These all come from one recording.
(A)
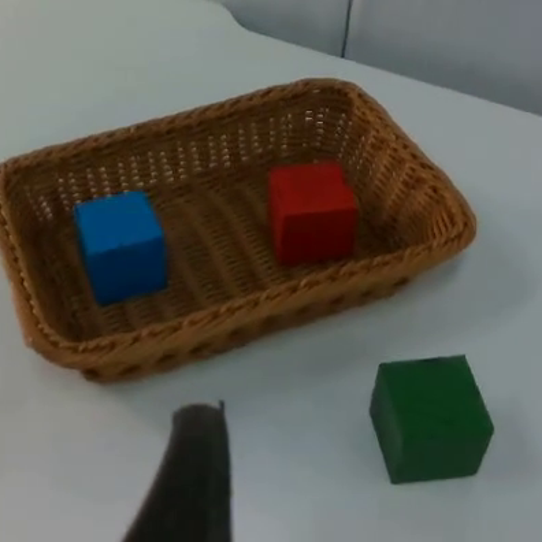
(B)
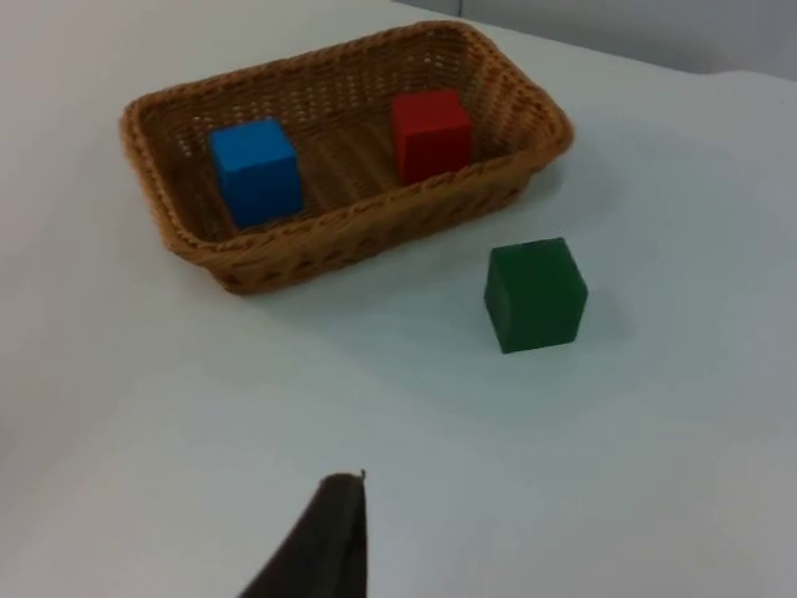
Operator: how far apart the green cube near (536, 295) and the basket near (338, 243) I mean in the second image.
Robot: about 13.8 cm
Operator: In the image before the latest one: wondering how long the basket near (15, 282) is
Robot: about 28.7 cm
